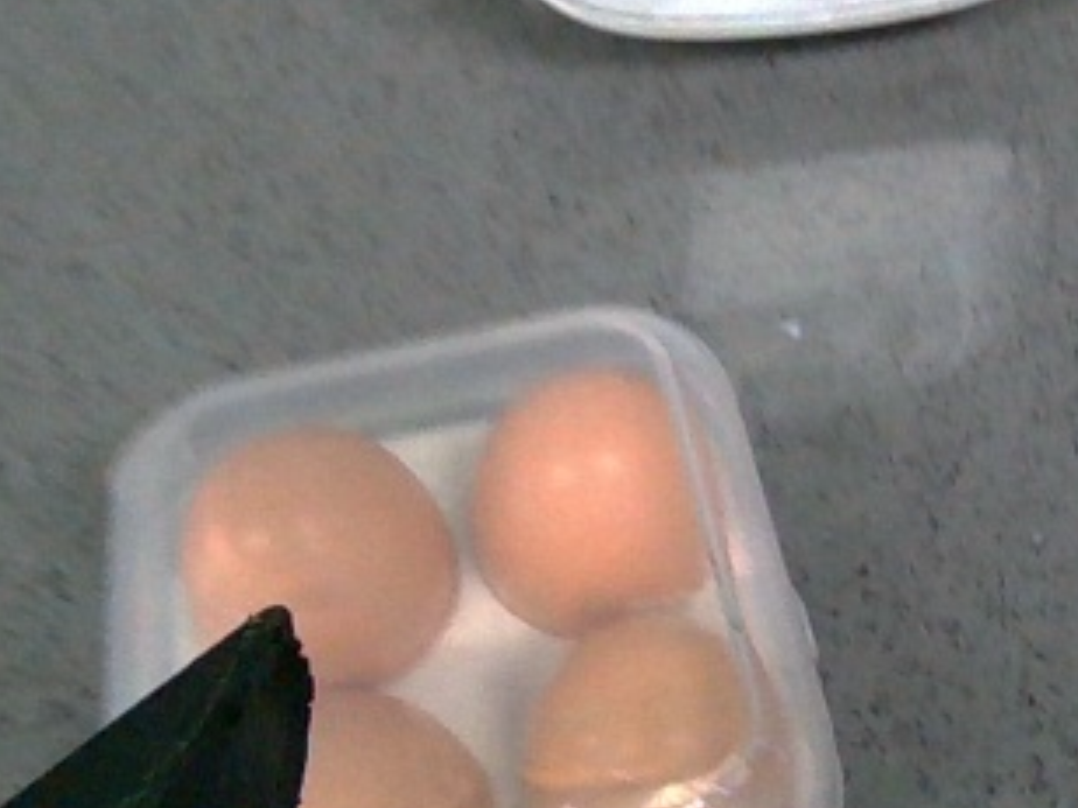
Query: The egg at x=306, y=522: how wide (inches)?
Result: 1.6
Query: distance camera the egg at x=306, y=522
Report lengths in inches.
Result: 8.0
